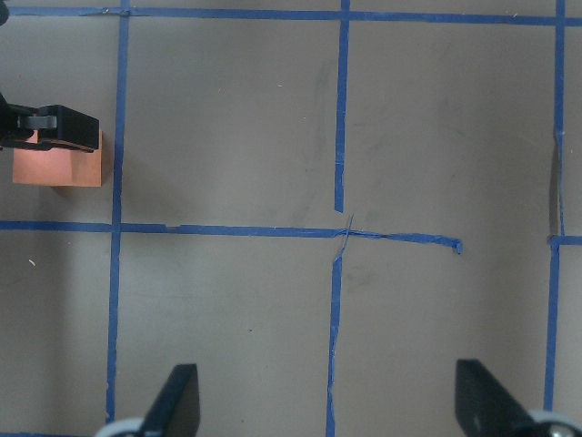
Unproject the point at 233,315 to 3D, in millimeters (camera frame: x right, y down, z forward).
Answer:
(-65, 105, 463)

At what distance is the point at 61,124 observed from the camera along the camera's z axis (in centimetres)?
33.1

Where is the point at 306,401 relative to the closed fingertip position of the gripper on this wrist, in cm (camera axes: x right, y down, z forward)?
(0.3, 14.1, 30.3)

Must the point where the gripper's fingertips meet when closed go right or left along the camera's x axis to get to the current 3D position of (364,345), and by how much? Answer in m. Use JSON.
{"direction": "right", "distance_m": 0.067}

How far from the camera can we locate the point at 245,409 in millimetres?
464

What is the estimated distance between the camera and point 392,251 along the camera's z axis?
46.1 centimetres

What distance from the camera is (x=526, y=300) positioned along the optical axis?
1.510 feet

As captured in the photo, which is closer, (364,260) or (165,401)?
(165,401)

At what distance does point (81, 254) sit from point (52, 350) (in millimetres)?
112

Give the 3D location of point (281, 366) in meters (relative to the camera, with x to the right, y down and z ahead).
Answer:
(-0.012, 0.161, 0.463)

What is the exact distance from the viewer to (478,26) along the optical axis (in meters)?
0.458

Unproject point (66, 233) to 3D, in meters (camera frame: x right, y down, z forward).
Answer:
(-0.248, 0.015, 0.465)

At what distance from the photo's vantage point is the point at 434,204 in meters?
0.460

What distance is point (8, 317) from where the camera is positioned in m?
0.465

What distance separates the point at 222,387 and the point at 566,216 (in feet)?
1.379

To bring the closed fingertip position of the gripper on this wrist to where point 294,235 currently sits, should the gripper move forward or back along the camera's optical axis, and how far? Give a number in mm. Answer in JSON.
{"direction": "forward", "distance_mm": 302}

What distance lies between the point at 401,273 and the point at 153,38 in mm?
374

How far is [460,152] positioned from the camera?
18.09 inches

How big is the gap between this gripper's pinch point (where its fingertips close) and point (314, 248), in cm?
30.3

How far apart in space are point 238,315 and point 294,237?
10.5 cm

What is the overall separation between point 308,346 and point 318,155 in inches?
8.25

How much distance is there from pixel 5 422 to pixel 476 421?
0.531 m

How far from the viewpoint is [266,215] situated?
46.2 centimetres

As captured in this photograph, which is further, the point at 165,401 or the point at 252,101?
the point at 252,101
